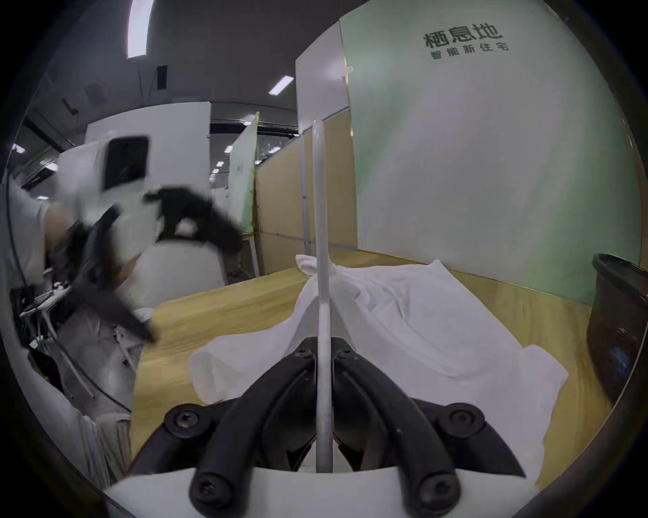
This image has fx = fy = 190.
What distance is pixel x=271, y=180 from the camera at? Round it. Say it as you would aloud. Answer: one hundred forty-eight centimetres
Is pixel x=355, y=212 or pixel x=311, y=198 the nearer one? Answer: pixel x=355, y=212
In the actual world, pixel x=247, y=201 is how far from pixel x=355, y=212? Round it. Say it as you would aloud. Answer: one hundred fifty-four centimetres
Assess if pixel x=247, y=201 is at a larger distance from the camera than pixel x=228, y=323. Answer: yep
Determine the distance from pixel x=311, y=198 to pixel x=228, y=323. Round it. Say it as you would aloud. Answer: eighty-six centimetres
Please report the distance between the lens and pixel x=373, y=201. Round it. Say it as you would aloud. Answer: seventy-two centimetres
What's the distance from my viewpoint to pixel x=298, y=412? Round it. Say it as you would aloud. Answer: six centimetres
